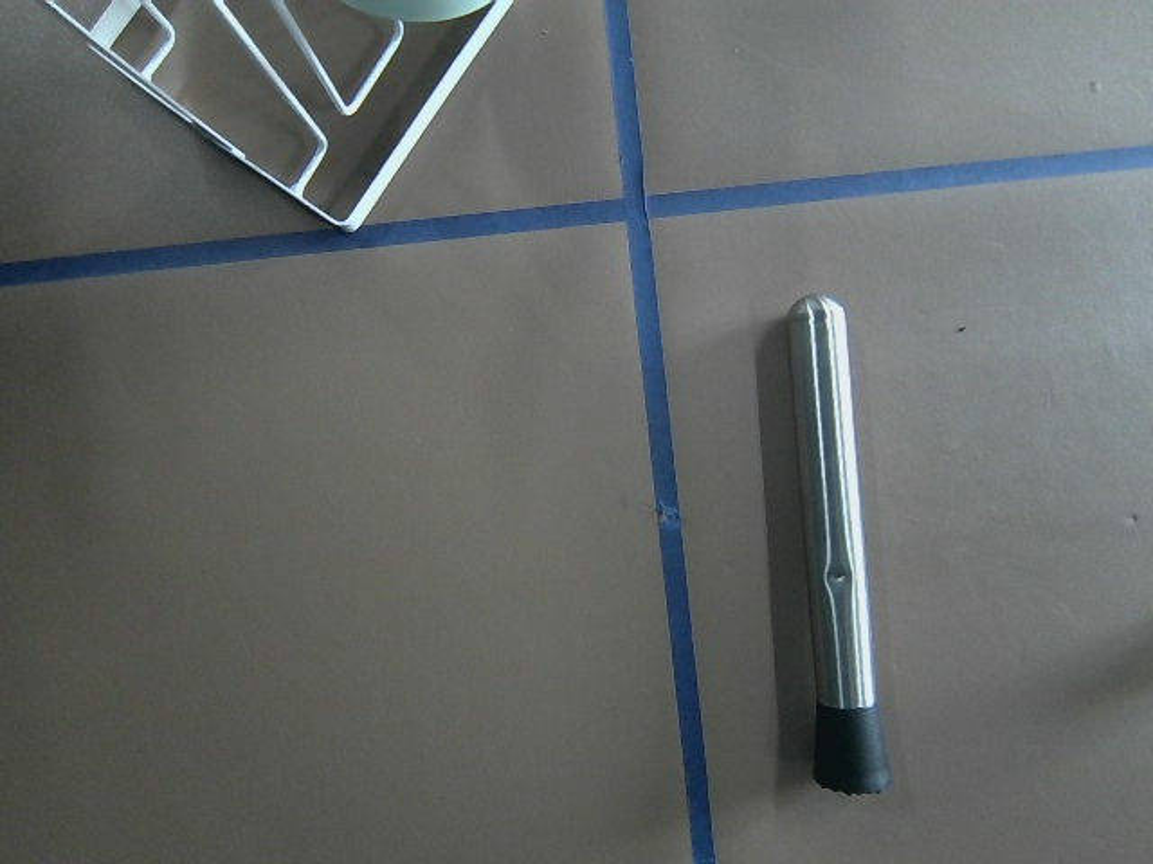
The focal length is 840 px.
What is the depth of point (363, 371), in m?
0.359
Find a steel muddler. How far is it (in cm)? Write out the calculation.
Position in the image: (833, 566)
Endpoints: (806, 298), (854, 794)
Span in the image = √((854 - 806)² + (794 - 298)²) = 498 px
Actual span ≈ 20.9 cm
Distance = focal length · actual span / span in the image = 840 · 20.9 / 498 = 35.3 cm
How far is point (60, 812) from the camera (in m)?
0.359
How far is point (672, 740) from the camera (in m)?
0.367
